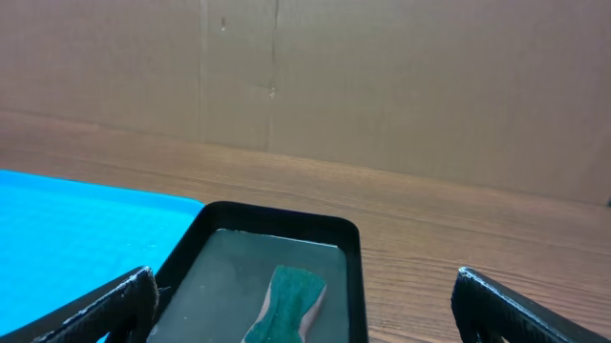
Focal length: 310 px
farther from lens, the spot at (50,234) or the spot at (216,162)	The spot at (216,162).
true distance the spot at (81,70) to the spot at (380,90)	0.620 m.
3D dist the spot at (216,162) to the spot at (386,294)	0.384 m.
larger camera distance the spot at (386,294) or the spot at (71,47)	The spot at (71,47).
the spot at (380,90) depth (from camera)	0.570 m.
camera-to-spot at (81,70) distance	0.649 m.
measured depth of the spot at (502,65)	0.522 m.
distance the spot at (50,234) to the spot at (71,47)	0.469 m.
